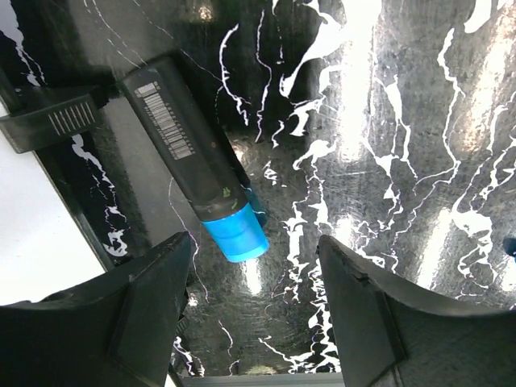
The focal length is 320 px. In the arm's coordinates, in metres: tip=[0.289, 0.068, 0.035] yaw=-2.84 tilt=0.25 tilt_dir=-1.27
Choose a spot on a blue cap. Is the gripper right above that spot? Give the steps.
Blue cap: at (237, 233)
Where the gripper would land: (255, 219)
Offset right in the image ≈ -0.009 m
Offset up in the image ≈ -0.006 m
Image right, in the arm's axes = (cos(yaw), sin(yaw)) = (cos(-2.84), sin(-2.84)) = (-0.955, -0.297)
Image up, in the arm's axes = (-sin(yaw), cos(yaw)) = (0.297, -0.955)
Move = offset right × image right + offset up × image up = -0.009 × (-0.955, -0.297) + (-0.006) × (0.297, -0.955) = (0.007, 0.008) m
New position = tip + move = (0.289, 0.068) + (0.007, 0.008) = (0.296, 0.076) m
Length of the move = √(0.007² + 0.008²) = 0.011 m
Lined up (within 0.02 m)? 0.011 < 0.02, so yes
